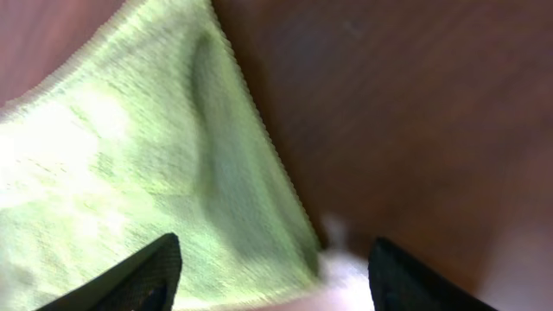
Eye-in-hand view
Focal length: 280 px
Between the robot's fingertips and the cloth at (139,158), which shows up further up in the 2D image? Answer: The cloth at (139,158) is further up in the 2D image.
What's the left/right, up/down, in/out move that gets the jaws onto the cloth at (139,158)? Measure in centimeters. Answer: That's 6.2 cm to the left, 1.6 cm up and 4.4 cm forward.
